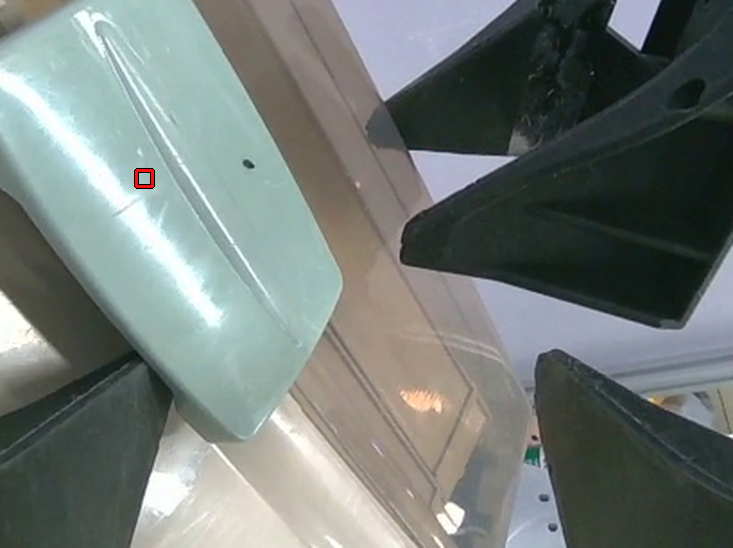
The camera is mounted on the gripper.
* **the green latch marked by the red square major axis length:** 84 millimeters
